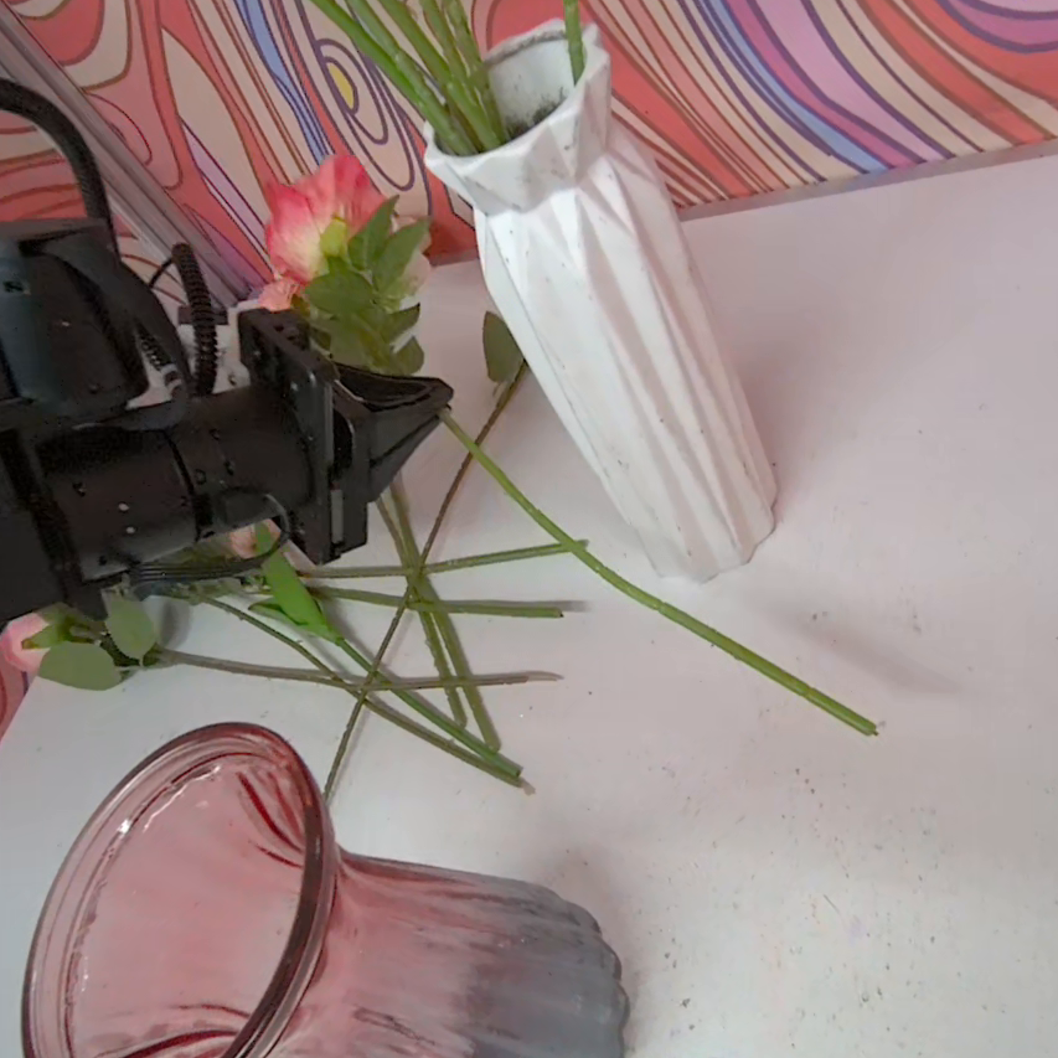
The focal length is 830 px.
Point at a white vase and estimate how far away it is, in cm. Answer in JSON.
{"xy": [618, 323], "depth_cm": 31.7}
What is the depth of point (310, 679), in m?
0.548
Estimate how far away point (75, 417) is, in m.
0.281
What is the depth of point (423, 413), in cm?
41.8
